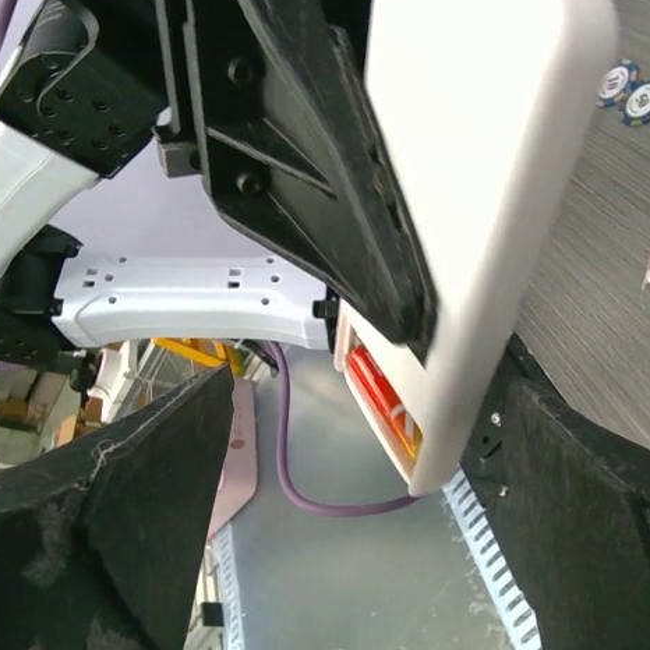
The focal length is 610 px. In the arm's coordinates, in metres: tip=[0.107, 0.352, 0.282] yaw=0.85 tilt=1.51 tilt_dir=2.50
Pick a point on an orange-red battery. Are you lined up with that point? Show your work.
Orange-red battery: pixel (366, 371)
Going straight down, the gripper lands at: (398, 398)
Offset right in the image ≈ -0.022 m
Offset up in the image ≈ 0.019 m
Image right, in the arm's axes = (cos(yaw), sin(yaw)) = (cos(0.85), sin(0.85)) = (0.660, 0.751)
Image up, in the arm's axes = (-sin(yaw), cos(yaw)) = (-0.751, 0.660)
Move = offset right · image right + offset up · image up = -0.022 · (0.660, 0.751) + 0.019 · (-0.751, 0.660) = (-0.029, -0.004) m
New position = tip + move = (0.107, 0.352) + (-0.029, -0.004) = (0.078, 0.348) m
Length of the move = √((-0.029)² + (-0.004)²) = 0.029 m
Lined up (within 0.02 m)? 0.029 ≥ 0.02, so no
